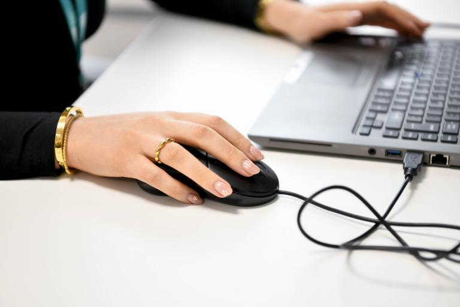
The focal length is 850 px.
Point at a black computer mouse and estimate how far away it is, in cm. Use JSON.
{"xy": [238, 182], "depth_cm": 67.7}
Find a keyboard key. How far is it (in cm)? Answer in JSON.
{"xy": [422, 127], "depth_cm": 72.5}
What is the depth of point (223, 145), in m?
0.689
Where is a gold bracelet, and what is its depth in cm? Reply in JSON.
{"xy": [63, 132], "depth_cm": 74.0}
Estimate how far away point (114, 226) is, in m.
0.675
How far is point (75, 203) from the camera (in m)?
0.705
